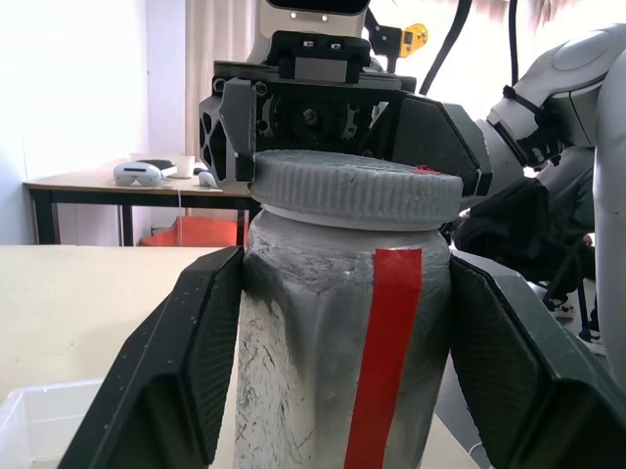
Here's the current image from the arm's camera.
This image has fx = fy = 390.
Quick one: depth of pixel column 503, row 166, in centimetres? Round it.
31
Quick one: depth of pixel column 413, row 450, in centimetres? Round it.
9
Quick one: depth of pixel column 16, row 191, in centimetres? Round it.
95
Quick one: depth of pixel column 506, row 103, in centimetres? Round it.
31
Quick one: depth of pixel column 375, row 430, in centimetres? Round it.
9
